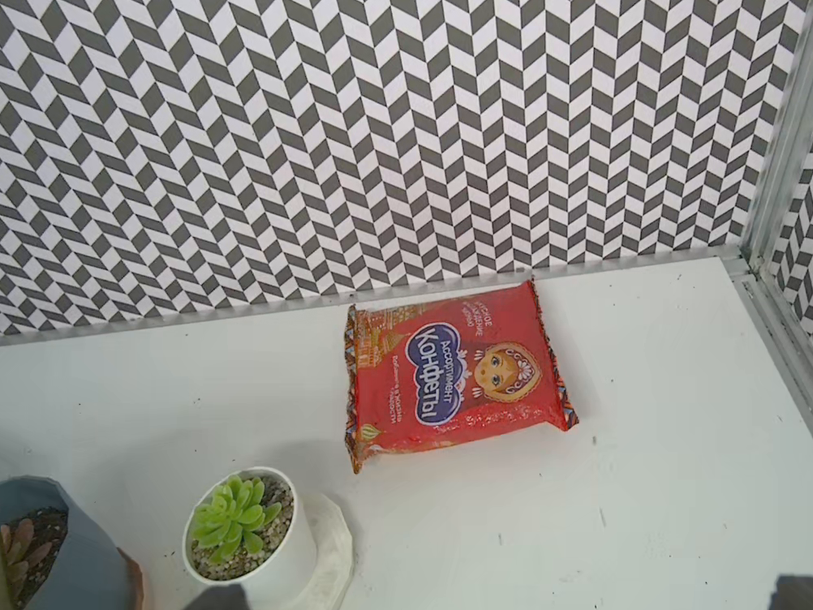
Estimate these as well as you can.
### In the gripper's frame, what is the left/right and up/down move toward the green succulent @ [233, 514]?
The in-plane displacement from the gripper axis to the green succulent @ [233, 514] amounts to 18.5 cm to the left and 25.6 cm down.

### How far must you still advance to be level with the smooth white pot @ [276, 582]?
The fingertips would draw level with the smooth white pot @ [276, 582] after a forward move of 22.4 cm.

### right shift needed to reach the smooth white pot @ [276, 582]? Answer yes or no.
No.

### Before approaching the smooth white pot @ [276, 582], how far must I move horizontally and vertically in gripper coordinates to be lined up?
The in-plane displacement from the gripper axis to the smooth white pot @ [276, 582] amounts to 15.1 cm to the left and 30.2 cm down.

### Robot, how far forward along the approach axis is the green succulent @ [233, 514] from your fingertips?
In the gripper's forward direction, the gap from the tips to the green succulent @ [233, 514] measures 24.4 cm.

